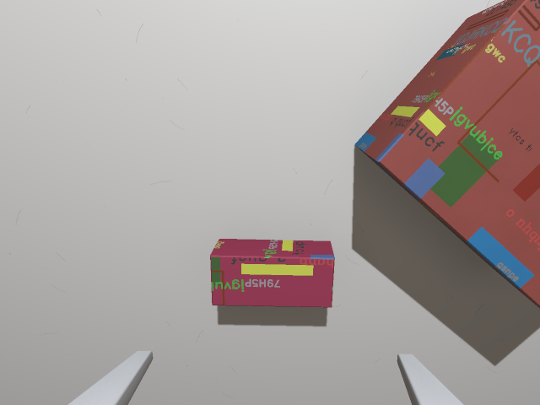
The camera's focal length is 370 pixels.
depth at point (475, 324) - 28.2 centimetres.
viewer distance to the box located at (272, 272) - 24.5 centimetres.
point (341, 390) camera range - 30.6 centimetres.
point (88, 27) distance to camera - 24.2 centimetres.
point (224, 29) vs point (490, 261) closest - Point (490, 261).
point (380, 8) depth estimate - 22.6 centimetres.
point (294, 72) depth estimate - 24.0 centimetres.
